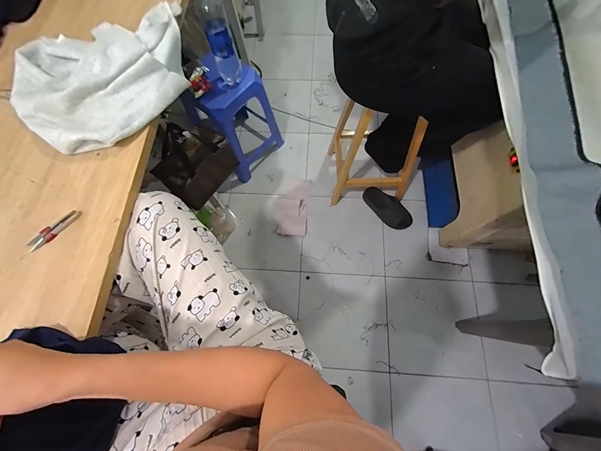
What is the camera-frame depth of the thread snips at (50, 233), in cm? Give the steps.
Edges: (28, 250), (81, 212)
Actual span across the line of sight ≈ 12.2 cm
Span in pixels = √((81 − 28)² + (250 − 212)²) = 65 px
Focal length ≈ 260 px
Depth = focal length × actual span ÷ span in pixels = 260 × 12.2 ÷ 65 = 48.8 cm
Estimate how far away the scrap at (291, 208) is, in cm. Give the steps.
Edges: (300, 179), (293, 236)
Actual span across the line of sight ≈ 30.3 cm
Span in pixels = √((300 − 293)² + (236 − 179)²) = 57 px
Depth = focal length × actual span ÷ span in pixels = 260 × 30.3 ÷ 57 = 138.2 cm
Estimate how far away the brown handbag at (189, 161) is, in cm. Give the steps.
Edges: (166, 123), (230, 175)
Actual span across the line of sight ≈ 25.1 cm
Span in pixels = √((230 − 166)² + (175 − 123)²) = 82 px
Depth = focal length × actual span ÷ span in pixels = 260 × 25.1 ÷ 82 = 79.6 cm
